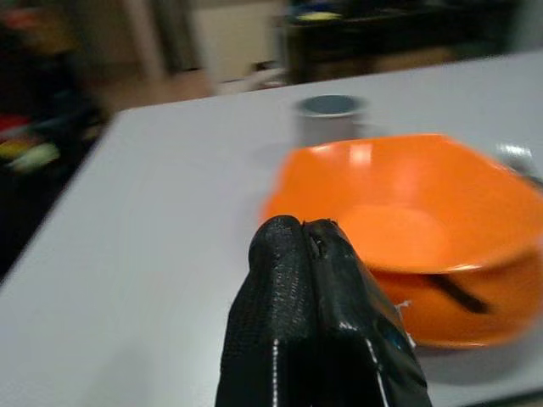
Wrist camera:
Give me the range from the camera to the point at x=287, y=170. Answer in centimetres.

32.4 centimetres

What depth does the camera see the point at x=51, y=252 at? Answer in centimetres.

36.8 centimetres

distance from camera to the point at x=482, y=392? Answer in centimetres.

21.2 centimetres

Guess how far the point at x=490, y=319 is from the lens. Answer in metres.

0.214 metres

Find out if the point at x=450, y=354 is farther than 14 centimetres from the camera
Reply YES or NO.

YES

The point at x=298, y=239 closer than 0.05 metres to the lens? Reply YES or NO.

NO

